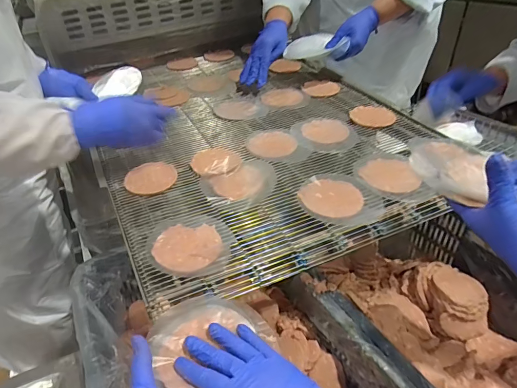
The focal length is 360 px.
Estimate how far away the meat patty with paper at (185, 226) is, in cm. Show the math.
Edge pixels: (148, 242), (233, 242)
Real size ~ 11.7 cm
Size in the image = 233 - 148 = 85 px
Depth = focal length * real size / size in the image = 360 * 11.7 / 85 = 49.6 cm
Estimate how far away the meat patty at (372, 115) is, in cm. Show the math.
Edge pixels: (349, 116), (396, 116)
Real size ~ 9.6 cm
Size in the image = 396 - 349 = 47 px
Depth = focal length * real size / size in the image = 360 * 9.6 / 47 = 73.5 cm
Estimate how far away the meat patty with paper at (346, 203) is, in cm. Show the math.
Edge pixels: (296, 193), (384, 210)
Real size ~ 13.7 cm
Size in the image = sqrt((384 - 296)**2 + (210 - 193)**2) = 90 px
Depth = focal length * real size / size in the image = 360 * 13.7 / 90 = 54.8 cm
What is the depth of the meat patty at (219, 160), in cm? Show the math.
Edge pixels: (191, 167), (239, 156)
Real size ~ 8.7 cm
Size in the image = sqrt((239 - 191)**2 + (167 - 156)**2) = 49 px
Depth = focal length * real size / size in the image = 360 * 8.7 / 49 = 63.9 cm
